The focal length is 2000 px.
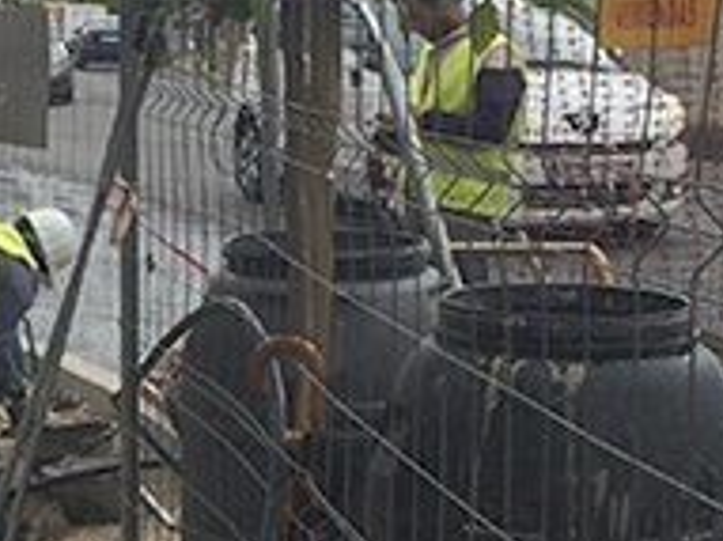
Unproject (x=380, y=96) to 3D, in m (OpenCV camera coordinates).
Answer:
(0.04, -0.38, 4.37)

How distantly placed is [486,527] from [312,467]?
0.71 meters

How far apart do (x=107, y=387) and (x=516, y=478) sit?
183 inches

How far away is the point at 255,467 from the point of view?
4226 millimetres

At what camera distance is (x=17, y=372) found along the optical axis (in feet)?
21.0

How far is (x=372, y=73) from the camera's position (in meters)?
4.23

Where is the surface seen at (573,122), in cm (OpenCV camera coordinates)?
(31, -22, 306)

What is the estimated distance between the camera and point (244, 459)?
4278mm

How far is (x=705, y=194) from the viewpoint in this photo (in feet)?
7.92

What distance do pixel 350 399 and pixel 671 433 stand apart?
3.10 feet

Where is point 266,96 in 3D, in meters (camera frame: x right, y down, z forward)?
(-0.19, -0.35, 4.04)

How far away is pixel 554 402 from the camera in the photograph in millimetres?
3318

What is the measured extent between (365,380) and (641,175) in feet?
5.17

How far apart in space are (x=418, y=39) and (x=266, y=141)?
0.40 metres

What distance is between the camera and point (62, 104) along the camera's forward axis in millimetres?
9972

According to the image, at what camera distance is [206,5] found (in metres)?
3.94

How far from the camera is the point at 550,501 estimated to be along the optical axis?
3.33 m
